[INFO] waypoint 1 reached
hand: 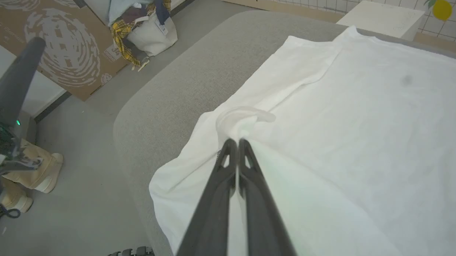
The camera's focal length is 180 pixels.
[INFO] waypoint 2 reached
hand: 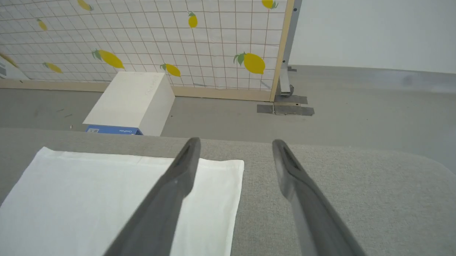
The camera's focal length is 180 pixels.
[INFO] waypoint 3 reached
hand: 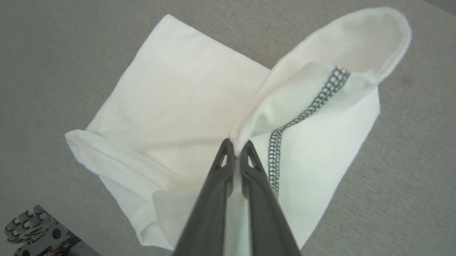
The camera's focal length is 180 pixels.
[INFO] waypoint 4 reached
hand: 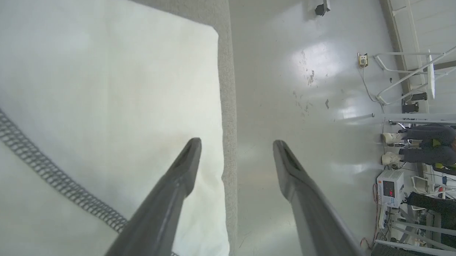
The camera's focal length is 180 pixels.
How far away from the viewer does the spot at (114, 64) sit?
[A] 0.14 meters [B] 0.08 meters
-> A
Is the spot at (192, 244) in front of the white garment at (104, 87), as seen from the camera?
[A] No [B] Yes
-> A
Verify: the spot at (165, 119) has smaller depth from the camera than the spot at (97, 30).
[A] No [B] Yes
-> A
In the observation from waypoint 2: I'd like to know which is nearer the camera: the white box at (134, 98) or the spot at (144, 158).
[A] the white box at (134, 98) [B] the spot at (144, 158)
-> B
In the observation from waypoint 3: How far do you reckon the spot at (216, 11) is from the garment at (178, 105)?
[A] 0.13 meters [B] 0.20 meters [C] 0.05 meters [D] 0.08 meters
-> A
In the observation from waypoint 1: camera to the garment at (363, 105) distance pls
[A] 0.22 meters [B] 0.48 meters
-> A
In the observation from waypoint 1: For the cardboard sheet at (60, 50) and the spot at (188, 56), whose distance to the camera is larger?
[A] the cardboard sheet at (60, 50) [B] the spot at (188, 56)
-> A
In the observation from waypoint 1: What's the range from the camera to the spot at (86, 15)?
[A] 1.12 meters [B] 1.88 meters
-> A
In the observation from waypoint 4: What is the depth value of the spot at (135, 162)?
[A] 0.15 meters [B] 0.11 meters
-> A
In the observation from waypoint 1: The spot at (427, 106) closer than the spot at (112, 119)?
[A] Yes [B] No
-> A
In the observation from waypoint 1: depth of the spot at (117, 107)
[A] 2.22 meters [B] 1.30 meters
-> B
